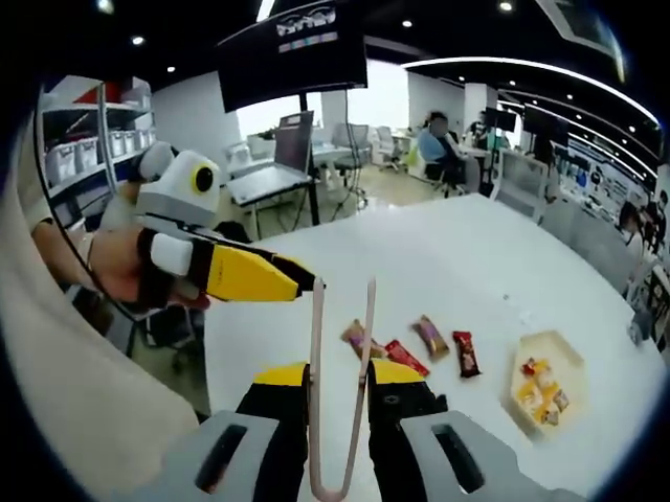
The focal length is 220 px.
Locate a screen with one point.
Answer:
[298,52]

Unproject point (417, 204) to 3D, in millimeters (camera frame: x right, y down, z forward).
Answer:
(297, -208, 790)

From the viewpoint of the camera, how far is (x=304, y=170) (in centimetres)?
71.3

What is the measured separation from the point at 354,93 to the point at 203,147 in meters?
3.326

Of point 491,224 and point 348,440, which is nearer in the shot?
point 348,440

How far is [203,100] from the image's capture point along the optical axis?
281.0 cm

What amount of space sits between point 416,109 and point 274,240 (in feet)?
18.333

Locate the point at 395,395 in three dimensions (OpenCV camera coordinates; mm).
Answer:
(22, 53, 72)

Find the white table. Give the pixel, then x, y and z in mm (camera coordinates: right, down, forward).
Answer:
[440, 251], at (264, -20, 536)

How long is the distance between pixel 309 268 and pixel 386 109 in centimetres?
519.6

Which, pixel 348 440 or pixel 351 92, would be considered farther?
pixel 351 92

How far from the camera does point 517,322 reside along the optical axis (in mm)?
327

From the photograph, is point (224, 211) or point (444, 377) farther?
point (224, 211)

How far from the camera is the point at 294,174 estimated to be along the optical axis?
2.550ft

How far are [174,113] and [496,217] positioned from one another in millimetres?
5029

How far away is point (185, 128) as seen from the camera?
2946 mm

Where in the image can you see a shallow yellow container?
(544,382)

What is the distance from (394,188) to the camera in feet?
10.569

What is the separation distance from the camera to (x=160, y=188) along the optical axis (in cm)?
12.2

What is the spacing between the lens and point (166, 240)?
4.39 inches
